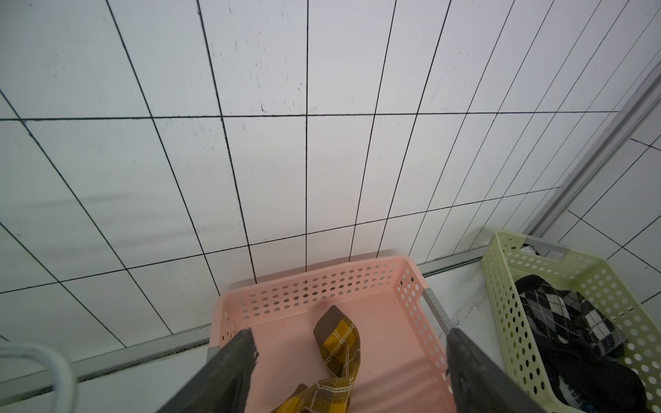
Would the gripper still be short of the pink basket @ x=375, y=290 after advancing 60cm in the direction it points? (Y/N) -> N
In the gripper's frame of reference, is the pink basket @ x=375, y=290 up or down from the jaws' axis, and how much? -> down 220mm
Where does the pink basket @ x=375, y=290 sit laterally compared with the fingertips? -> right 60mm
